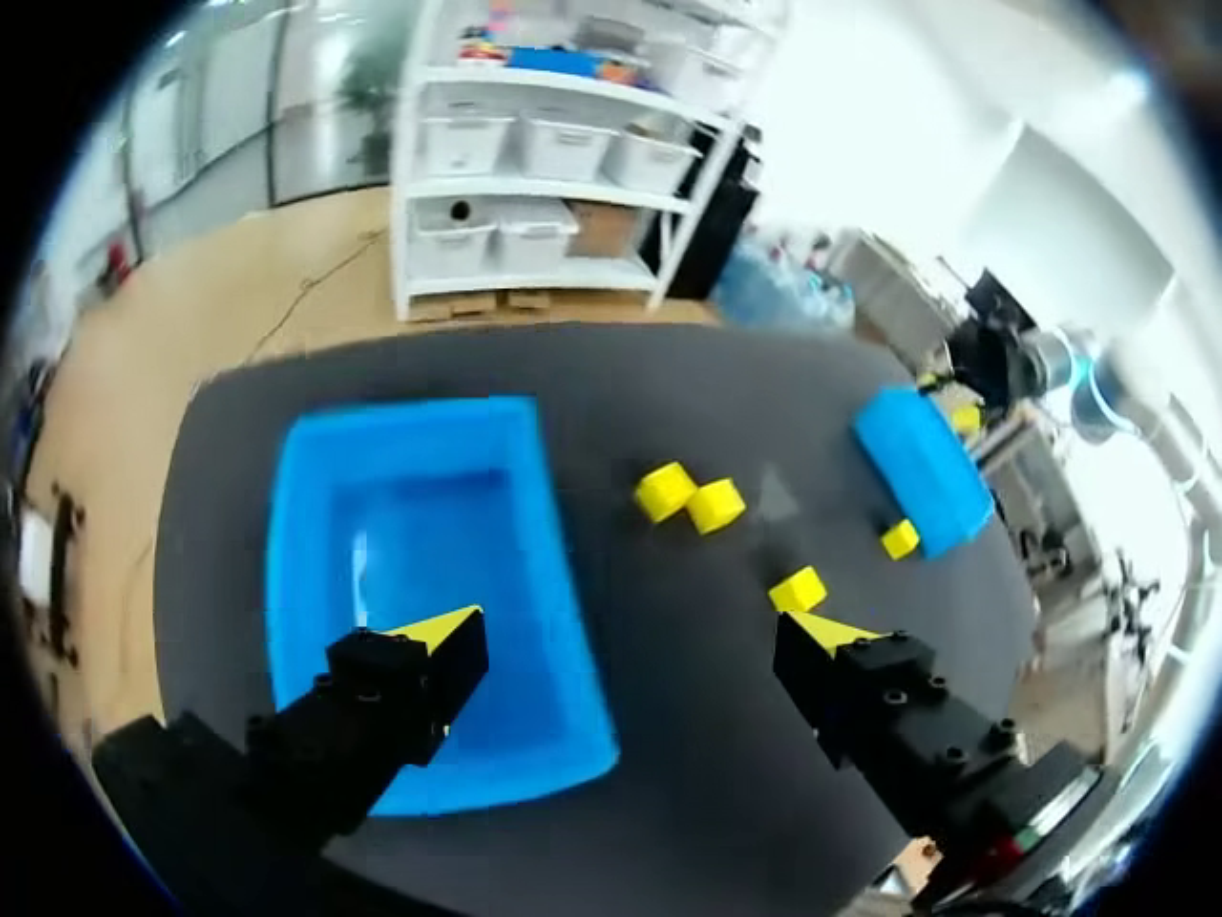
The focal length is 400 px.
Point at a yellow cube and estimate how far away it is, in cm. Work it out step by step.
Pixel: (663, 491)
Edge pixels: (642, 508), (688, 474)
Size in the image = sqrt((688 - 642)^2 + (508 - 474)^2) = 57 px
Real size: about 4.6 cm
Distance from the camera = focal length * real size / size in the image = 400 * 4.6 / 57 = 32.3 cm
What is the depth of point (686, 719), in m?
0.24
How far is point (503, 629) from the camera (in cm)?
24.1
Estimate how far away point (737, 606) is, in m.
0.30
